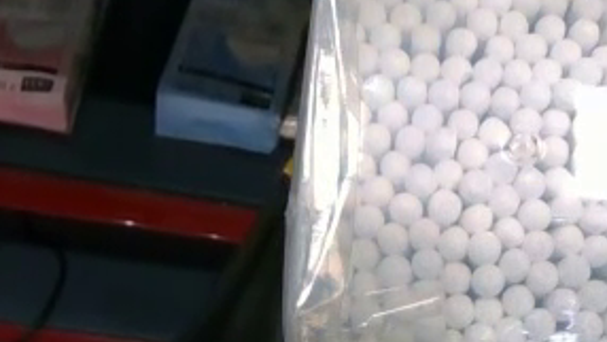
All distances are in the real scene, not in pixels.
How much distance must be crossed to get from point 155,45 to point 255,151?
16.9 centimetres

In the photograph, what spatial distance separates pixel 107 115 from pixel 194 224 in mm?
141

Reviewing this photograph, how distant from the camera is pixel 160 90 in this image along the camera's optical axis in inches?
28.53

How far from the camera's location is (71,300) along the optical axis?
103.3cm

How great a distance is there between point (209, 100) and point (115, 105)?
0.106 metres

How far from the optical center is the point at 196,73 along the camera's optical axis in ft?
2.421

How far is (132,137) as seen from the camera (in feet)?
2.459

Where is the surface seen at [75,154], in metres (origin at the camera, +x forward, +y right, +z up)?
(0.740, -0.218, 0.014)

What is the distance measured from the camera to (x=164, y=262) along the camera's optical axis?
105.4cm

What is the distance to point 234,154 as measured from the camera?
741 millimetres

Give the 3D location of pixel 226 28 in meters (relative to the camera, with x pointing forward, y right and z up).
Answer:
(0.773, -0.077, 0.148)

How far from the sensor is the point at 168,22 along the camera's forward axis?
814 millimetres

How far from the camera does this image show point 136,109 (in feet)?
2.504

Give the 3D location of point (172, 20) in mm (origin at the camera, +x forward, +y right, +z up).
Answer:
(816, -138, 163)

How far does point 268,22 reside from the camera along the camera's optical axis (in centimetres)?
78.4
